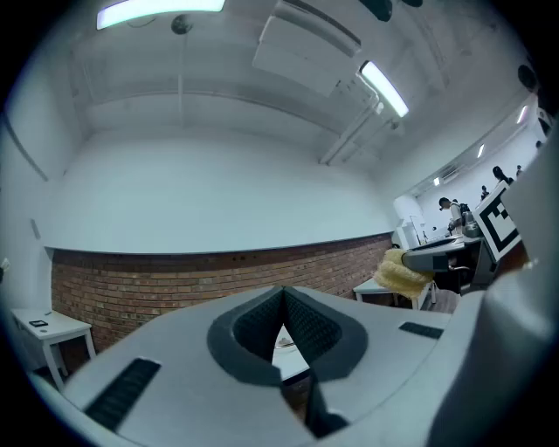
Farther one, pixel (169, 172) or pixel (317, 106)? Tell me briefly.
The farther one is pixel (317, 106).

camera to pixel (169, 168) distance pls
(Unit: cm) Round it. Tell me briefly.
101 cm from the camera.

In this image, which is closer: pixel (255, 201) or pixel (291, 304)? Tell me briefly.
Going with pixel (291, 304).

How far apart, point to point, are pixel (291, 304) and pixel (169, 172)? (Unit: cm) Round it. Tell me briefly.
Around 151 cm, point to point.

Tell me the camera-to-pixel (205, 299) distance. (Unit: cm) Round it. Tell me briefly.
Around 90 cm.

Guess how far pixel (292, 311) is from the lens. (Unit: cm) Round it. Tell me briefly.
That's 9 cm.

